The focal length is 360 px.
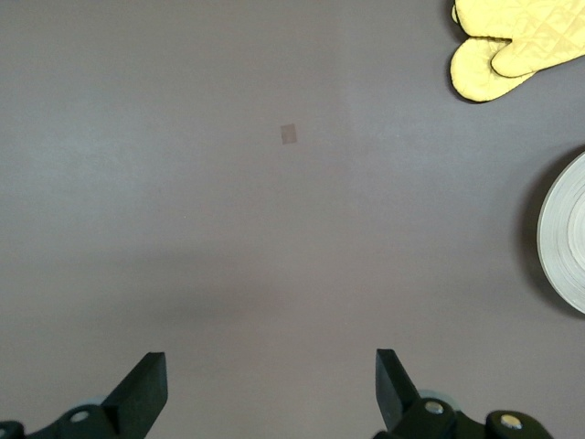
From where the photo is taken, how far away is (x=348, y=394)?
0.61 m

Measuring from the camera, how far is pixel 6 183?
1.951 ft

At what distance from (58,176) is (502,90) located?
72.8 cm

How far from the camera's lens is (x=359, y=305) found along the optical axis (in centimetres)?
59.5

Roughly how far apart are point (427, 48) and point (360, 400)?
593 mm

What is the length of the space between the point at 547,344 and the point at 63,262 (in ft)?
2.75

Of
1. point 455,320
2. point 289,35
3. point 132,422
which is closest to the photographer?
point 132,422

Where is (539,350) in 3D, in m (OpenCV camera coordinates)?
(0.413, 0.215, 0.592)

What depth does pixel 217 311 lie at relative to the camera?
60.5 centimetres

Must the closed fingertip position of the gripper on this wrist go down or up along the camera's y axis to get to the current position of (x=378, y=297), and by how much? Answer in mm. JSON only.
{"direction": "down", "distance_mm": 62}

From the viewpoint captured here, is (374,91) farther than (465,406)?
No

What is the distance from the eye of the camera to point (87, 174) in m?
0.59

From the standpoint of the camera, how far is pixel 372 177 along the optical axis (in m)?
0.57

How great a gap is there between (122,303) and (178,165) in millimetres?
259

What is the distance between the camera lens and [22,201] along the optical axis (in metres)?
0.60

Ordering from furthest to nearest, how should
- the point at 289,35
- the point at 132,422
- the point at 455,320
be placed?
the point at 455,320
the point at 289,35
the point at 132,422

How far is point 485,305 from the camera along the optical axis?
1.930 ft

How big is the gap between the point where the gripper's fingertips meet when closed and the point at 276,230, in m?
0.43

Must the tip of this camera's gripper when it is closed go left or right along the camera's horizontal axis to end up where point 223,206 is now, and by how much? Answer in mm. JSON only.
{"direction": "left", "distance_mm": 108}

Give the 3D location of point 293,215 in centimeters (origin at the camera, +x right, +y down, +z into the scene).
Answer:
(-0.2, -1.3, 58.3)

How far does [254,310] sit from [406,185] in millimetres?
327

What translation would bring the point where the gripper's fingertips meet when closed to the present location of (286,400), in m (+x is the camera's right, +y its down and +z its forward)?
(-0.005, 0.247, 0.454)

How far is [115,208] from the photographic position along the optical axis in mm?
594

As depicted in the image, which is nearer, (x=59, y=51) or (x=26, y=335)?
(x=59, y=51)

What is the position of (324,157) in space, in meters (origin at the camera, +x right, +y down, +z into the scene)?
(0.048, -0.106, 0.573)

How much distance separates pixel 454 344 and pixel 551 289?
0.598ft

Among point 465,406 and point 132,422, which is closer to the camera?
point 132,422
